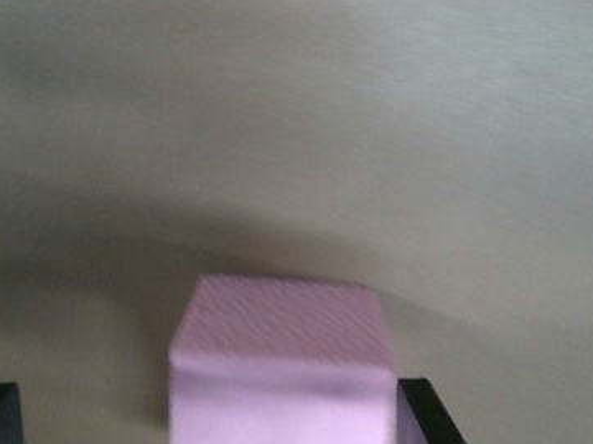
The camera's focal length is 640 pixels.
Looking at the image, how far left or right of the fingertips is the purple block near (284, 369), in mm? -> 19 to the right
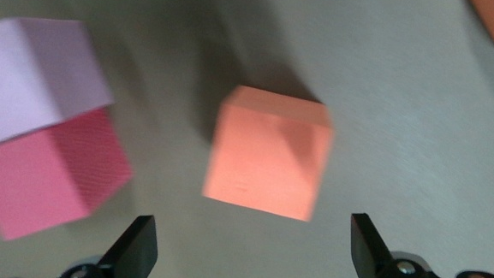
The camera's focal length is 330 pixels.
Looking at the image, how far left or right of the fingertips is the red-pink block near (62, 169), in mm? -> 117 to the left
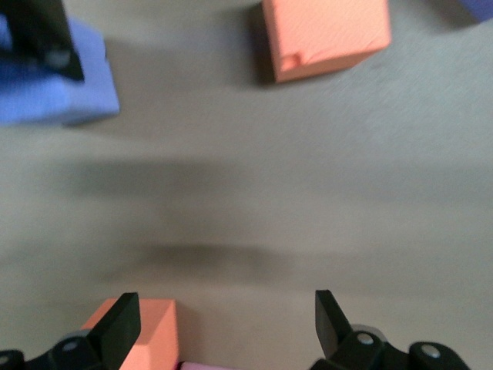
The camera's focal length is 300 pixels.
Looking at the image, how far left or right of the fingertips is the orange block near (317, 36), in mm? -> 49 to the right
